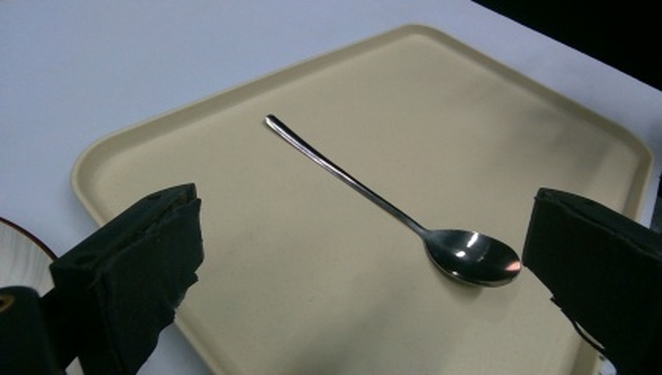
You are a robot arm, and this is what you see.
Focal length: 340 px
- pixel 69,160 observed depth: 19.3 cm.
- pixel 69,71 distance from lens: 24.4 cm.
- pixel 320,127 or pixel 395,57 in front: Pixel 320,127.
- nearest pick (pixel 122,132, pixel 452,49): Pixel 122,132.
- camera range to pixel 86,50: 26.4 cm.
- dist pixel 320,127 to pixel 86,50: 19.5 cm.
